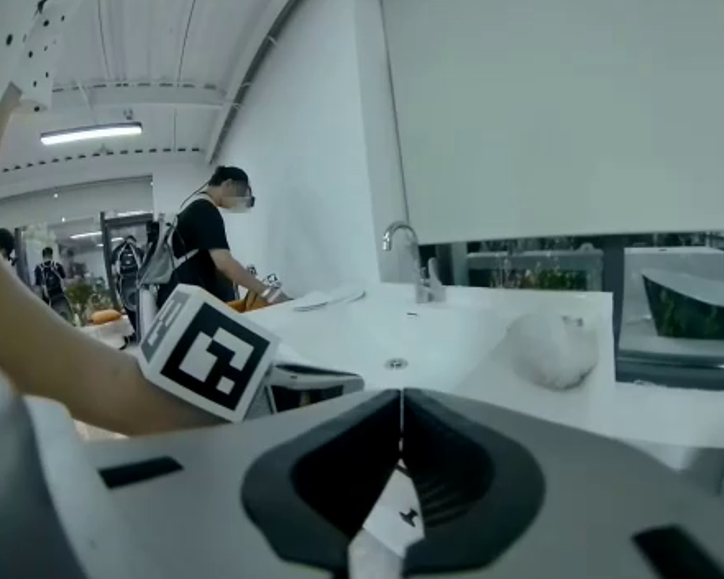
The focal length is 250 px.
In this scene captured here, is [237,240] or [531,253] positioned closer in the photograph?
[531,253]

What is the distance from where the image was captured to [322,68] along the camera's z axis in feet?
3.223

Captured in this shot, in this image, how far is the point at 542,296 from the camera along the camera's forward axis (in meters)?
0.521

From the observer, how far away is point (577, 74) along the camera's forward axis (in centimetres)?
38.0

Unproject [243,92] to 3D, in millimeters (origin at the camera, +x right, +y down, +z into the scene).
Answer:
(-1290, -1939, 2012)

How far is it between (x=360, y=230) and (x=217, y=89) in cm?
262.9

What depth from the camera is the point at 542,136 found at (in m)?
0.527

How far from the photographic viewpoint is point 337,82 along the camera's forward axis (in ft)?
3.022

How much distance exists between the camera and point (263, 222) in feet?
6.385

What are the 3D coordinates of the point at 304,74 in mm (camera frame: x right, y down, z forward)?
(-376, -1195, 1114)

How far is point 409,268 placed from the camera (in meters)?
1.083

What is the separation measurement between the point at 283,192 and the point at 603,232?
1666mm

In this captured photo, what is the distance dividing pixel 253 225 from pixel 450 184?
6.245ft

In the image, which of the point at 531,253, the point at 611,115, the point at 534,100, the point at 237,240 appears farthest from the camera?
the point at 237,240

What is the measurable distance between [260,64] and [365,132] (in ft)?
5.829

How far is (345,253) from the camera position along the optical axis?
113.2cm

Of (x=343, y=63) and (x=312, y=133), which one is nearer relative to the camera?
(x=343, y=63)
